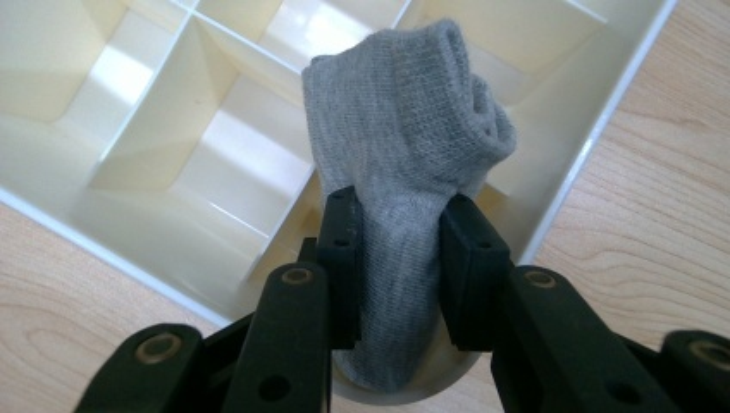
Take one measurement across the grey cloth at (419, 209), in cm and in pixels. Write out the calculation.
Real size ≈ 6.7 cm
Opposite edges: (399, 31), (433, 327)
Size in the image = √((433 − 399)² + (327 − 31)²) = 298 px
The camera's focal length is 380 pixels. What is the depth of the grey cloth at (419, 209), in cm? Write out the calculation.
Depth = focal length × real size / size in the image = 380 × 6.7 / 298 = 8.5 cm
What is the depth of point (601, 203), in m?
0.165
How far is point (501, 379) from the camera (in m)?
0.070
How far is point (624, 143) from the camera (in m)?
0.166
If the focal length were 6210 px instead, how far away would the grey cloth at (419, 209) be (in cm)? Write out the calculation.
Depth = focal length × real size / size in the image = 6210 × 6.7 / 298 = 139.6 cm
